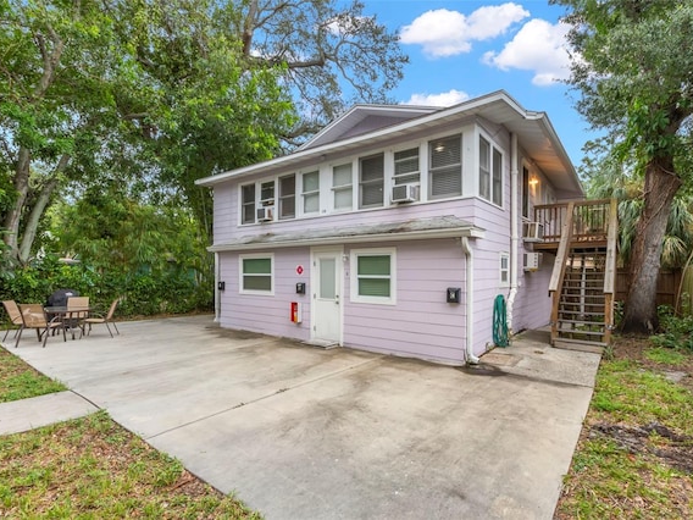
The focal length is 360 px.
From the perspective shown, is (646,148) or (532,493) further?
(646,148)

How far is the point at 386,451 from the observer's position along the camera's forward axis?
3.04m

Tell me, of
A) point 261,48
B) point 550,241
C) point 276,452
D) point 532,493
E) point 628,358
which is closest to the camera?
point 532,493

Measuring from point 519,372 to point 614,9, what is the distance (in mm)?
8004

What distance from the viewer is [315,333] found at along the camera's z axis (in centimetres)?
771

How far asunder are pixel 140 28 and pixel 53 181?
17.4ft

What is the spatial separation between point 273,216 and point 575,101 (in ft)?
29.4

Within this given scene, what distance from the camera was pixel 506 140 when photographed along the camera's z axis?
717cm

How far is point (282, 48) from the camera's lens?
15.3 metres

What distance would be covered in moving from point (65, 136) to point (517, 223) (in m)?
11.8

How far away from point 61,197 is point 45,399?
11.0m

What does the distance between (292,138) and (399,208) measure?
10.5 metres

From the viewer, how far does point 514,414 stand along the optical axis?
3.77 meters

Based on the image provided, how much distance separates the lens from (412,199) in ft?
21.3

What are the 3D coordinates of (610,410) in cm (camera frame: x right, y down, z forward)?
(285, 162, 384)

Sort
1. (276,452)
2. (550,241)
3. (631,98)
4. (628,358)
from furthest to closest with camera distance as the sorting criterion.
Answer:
(550,241) → (631,98) → (628,358) → (276,452)

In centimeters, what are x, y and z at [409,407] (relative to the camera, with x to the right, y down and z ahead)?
(71, 164, 402)

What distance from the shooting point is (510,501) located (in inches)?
92.8

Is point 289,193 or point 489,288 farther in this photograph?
point 289,193

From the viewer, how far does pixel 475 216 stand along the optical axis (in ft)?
19.4

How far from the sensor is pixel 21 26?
9.02 metres

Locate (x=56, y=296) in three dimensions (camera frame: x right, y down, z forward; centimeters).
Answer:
(-676, 84, 853)

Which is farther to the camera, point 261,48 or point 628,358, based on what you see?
point 261,48
